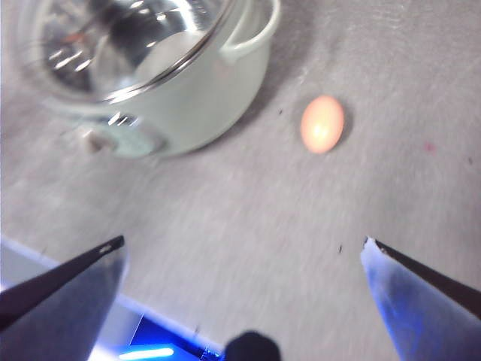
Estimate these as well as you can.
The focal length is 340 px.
Query: How far away from the viewer does the lid sit, in millimetres? Digits only.
Result: 419
Query: Is the breadth of the egg smaller than 96 millimeters? (yes/no)
Result: yes
Query: depth from camera for the egg
In millimetres, please. Digits only.
Result: 340
Query: Let me know the length of the egg. In millimetres, please. Digits only.
Result: 59
